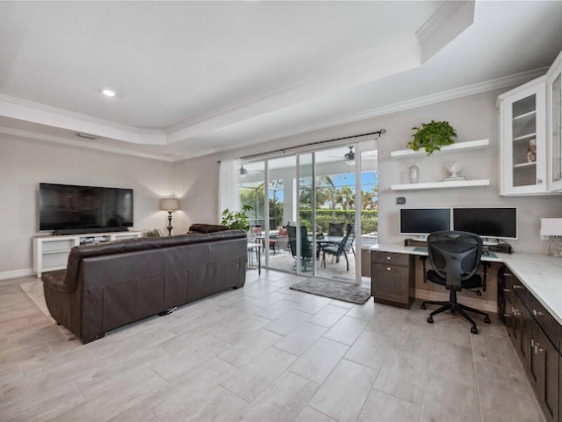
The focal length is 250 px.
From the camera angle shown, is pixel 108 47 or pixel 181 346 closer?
pixel 181 346

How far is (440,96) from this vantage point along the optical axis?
3.22 metres

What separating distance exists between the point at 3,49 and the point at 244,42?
8.51 ft

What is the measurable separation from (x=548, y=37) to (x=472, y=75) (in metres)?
0.66

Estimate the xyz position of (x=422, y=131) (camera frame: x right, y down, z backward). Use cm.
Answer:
(178, -100, -313)

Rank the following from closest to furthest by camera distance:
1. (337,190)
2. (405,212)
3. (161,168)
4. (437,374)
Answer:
1. (437,374)
2. (405,212)
3. (337,190)
4. (161,168)

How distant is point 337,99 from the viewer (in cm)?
334

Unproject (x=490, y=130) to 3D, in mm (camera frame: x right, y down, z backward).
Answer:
(2502, -962, -2956)

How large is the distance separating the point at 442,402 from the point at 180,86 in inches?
171

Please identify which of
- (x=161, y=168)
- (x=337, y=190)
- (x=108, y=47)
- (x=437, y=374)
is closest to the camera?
(x=437, y=374)

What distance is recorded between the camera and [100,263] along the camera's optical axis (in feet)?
7.99

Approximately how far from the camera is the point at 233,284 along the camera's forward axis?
3.83m

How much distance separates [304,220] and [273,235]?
3.87 feet

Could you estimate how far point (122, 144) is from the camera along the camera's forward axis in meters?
5.65

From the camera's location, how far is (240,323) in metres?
2.78

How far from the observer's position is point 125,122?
506 centimetres

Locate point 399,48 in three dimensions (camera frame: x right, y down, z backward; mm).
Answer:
(1235, -1695, -2606)

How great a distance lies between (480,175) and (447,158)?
1.39ft

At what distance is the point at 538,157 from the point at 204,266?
3770mm

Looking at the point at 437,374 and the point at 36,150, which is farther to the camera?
the point at 36,150

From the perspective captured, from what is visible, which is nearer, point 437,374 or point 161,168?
point 437,374

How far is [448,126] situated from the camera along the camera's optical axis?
3.03m

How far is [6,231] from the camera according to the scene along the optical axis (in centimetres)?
472
